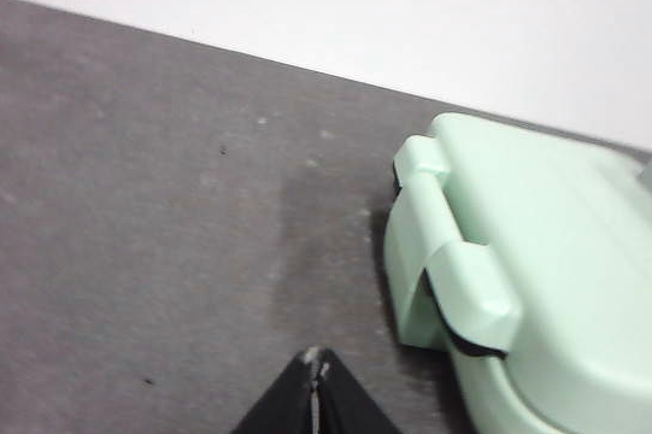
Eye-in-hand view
Give me the fingertip distance to the flat mint-green griddle cover seen at 571,250. Use a full sentence.

The Euclidean distance from the gripper fingertips to the flat mint-green griddle cover seen at 571,250 is 18.5 cm.

